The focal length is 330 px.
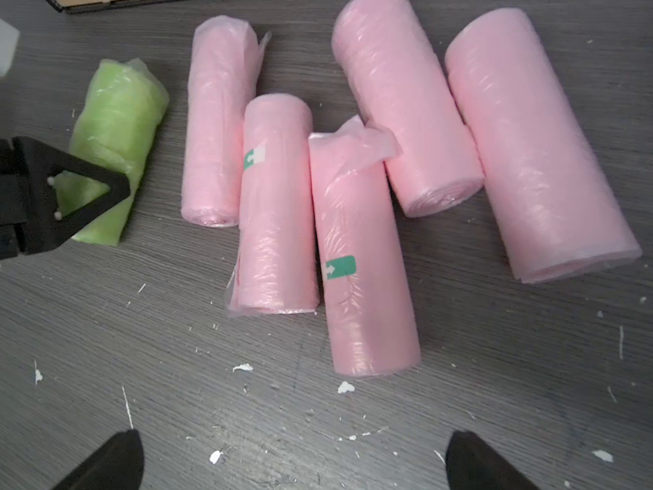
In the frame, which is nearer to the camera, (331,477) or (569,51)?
(331,477)

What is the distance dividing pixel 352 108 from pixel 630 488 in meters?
0.26

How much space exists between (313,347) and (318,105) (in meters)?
0.17

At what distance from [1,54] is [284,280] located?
0.738 ft

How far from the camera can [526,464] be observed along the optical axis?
18.9 cm

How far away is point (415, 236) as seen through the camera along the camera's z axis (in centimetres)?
22.9

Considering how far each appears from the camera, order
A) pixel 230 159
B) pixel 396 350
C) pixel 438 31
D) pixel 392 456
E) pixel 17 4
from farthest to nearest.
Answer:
pixel 17 4 → pixel 438 31 → pixel 230 159 → pixel 392 456 → pixel 396 350

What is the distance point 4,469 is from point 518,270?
1.414ft

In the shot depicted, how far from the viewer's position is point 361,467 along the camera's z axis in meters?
0.21

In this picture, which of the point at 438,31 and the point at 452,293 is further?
the point at 438,31

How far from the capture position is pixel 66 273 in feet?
0.96

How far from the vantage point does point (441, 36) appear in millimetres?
255

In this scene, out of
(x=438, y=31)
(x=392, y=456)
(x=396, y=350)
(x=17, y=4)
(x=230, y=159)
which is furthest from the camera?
(x=17, y=4)

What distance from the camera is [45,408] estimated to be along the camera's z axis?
0.882 feet

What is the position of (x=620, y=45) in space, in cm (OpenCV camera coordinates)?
(18.0, -11.4, 22.6)

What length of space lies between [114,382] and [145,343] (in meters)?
0.04

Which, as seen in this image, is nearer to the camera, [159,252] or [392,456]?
[392,456]

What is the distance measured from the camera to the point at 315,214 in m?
0.22

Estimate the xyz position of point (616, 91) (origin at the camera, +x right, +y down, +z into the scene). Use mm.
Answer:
(174, -86, 221)

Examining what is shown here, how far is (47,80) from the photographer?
13.85 inches

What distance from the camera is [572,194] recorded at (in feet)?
0.56

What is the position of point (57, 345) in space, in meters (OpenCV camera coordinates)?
(-0.243, 0.085, 0.279)

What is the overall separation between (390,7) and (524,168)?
12.4 cm
